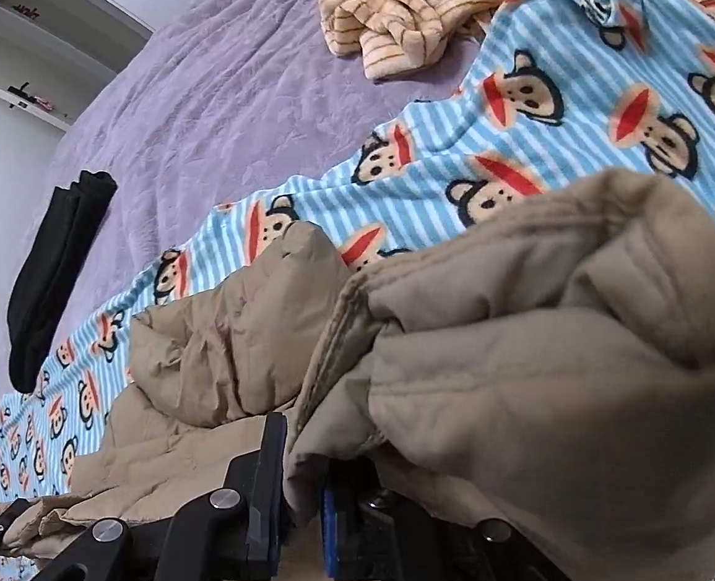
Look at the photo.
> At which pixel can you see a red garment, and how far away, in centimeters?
no red garment in this image
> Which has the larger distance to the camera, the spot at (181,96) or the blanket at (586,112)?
the spot at (181,96)
